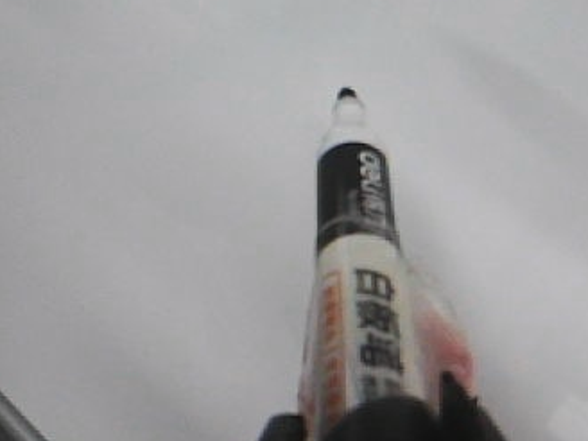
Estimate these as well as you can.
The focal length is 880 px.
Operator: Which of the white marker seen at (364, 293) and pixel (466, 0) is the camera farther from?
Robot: pixel (466, 0)
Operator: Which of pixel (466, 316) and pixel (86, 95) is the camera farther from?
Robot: pixel (86, 95)
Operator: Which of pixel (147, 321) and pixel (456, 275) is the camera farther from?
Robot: pixel (147, 321)
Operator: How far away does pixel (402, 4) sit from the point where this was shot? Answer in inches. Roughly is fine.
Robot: 10in
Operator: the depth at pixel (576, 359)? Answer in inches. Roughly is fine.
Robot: 10in
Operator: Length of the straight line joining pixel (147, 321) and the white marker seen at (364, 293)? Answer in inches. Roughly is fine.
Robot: 10in
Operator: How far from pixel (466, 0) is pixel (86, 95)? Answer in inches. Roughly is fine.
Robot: 7in
